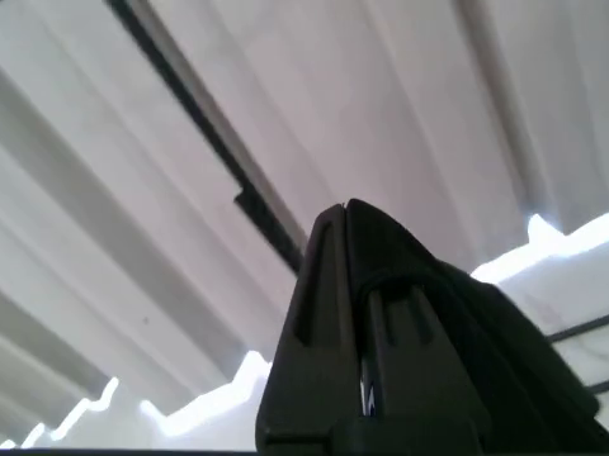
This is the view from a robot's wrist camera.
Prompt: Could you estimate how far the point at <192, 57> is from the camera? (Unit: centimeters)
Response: Estimated at 89.5 cm.

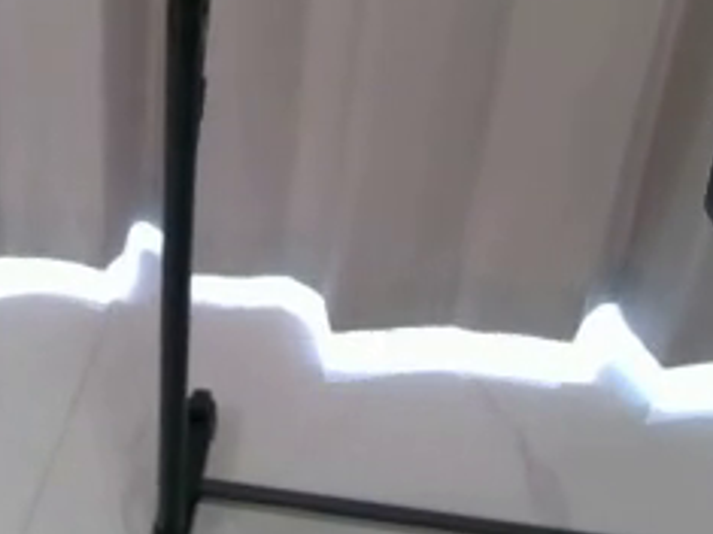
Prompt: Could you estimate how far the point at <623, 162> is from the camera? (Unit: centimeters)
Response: Estimated at 114.7 cm.

